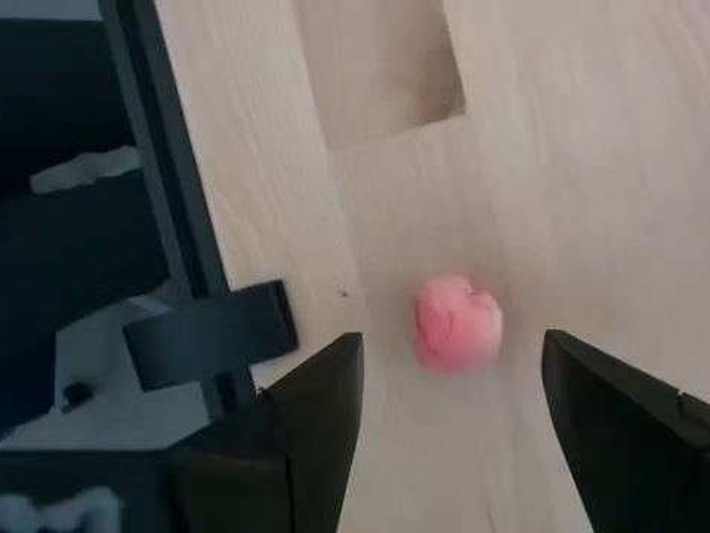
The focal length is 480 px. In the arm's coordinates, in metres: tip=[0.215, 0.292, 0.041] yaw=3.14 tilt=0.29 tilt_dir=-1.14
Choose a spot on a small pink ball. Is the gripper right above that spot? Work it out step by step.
Small pink ball: pixel (457, 313)
Going straight down, the gripper lands at: (454, 328)
Gap right in the image ≈ 0.001 m
Gap up in the image ≈ 0.004 m
Image right, in the arm's axes = (cos(yaw), sin(yaw)) = (cos(3.14), sin(3.14)) = (-1.000, 0.002)
Image up, in the arm's axes = (-sin(yaw), cos(yaw)) = (-0.002, -1.000)
Move = gap right * image right + gap up * image up = 0.001 * (-1.000, 0.002) + 0.004 * (-0.002, -1.000) = (-0.001, -0.004) m
New position = tip + move = (0.215, 0.292) + (-0.001, -0.004) = (0.214, 0.288) m
Distance to move = sqrt((-0.001)^2 + (-0.004)^2) = 0.004 m
Lined up (within 0.02 m)? 0.004 < 0.02, so yes
